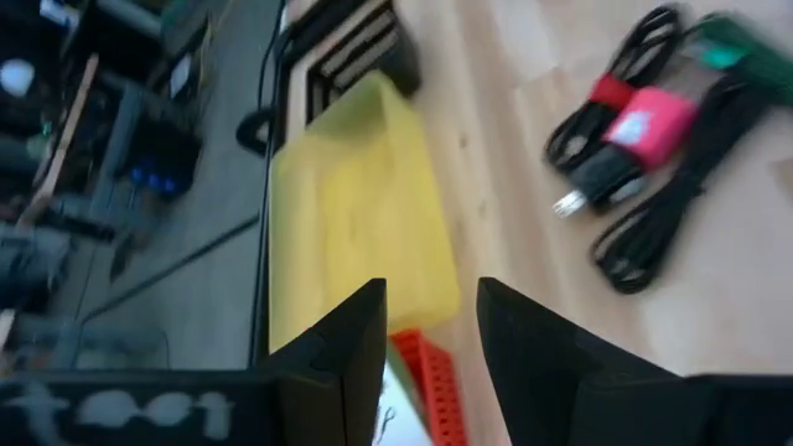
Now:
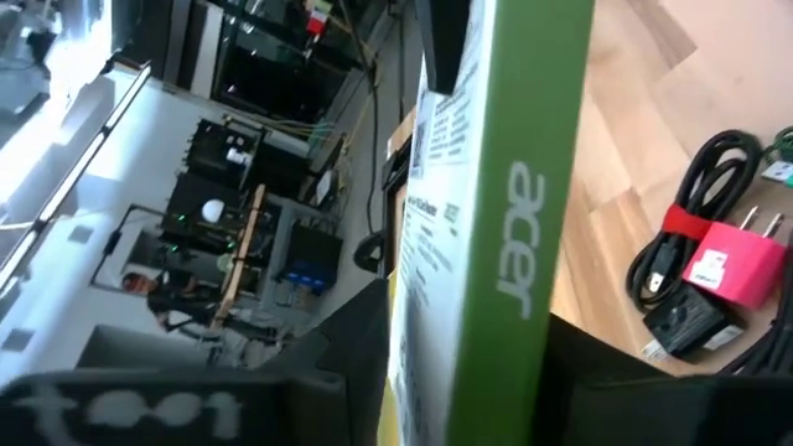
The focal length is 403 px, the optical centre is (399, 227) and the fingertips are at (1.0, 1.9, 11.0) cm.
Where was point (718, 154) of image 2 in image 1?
[645, 32]
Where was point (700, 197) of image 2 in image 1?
[628, 68]
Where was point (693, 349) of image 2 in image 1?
[603, 200]
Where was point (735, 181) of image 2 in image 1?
[661, 53]
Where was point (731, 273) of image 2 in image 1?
[646, 133]
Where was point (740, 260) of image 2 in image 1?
[658, 120]
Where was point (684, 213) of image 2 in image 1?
[612, 82]
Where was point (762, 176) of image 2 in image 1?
[679, 55]
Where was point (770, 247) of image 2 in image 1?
[682, 109]
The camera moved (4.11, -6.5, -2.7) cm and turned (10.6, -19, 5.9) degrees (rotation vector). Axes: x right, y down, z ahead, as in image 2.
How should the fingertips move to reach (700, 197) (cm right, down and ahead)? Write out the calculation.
Same point in image 1: (628, 68)
Lens distortion: small
With the camera's turn undone = (628, 68) rotated by (-10.6, 19, -5.9) degrees = (807, 83)
Disparity in y = 83 - 197 = -114 px
Pixels from centre = 83 - 227 = -144 px
Depth = (focal length · move down - pixels from centre · move ahead) / disparity = (403 · (-6.5) - (-144) · (-2.7)) / (-114) = (-2619.5 - 388.8) / (-114) = -3008.3 / (-114) = 26.4 cm
Right of the camera ≈ 20.0 cm
Down from the camera ≈ -2.0 cm
From the fingertips = (right, down, depth) - fingertips = (20.0, -2.0, 26.4) - (1.0, 1.9, 11.0) = (19.0, -3.9, 15.4) cm
Between the fingers? no
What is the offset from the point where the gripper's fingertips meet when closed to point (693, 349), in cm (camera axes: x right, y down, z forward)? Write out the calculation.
Same point in image 1: (603, 200)
Lens distortion: small
With the camera's turn undone = (603, 200) rotated by (-10.6, 19, -5.9) degrees = (813, 243)
Disparity in x = 813 - 693 = 120 px
Pixels from centre = 813 - 399 = 414 px
Depth = (focal length · move right - pixels from centre · move ahead) / disparity = (403 · 4.11 - 414 · (-2.7)) / 120 = (1656.33 - (-1117.8)) / 120 = 2774.13 / 120 = 23.1 cm
Right of the camera ≈ 17.1 cm
Down from the camera ≈ 7.2 cm
From the fingertips = (right, down, depth) - fingertips = (17.1, 7.2, 23.1) - (1.0, 1.9, 11.0) = (16.1, 5.3, 12.1) cm
Between the fingers? no
